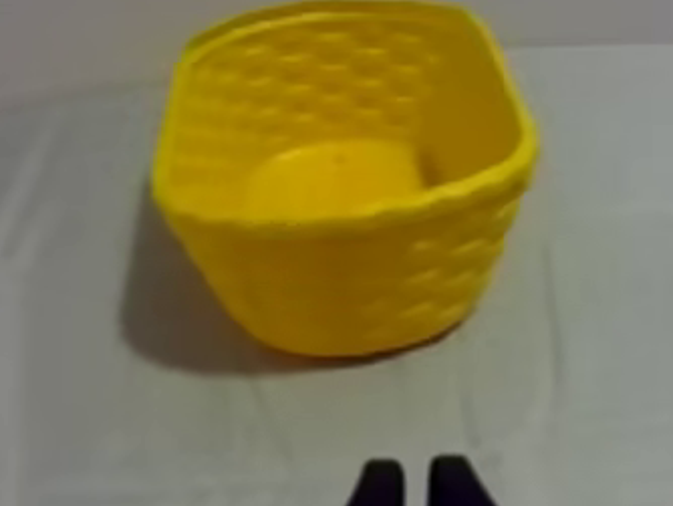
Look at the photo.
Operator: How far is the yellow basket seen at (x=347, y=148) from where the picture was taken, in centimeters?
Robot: 55.2 cm
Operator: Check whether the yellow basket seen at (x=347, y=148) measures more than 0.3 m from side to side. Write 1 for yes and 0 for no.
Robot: 0
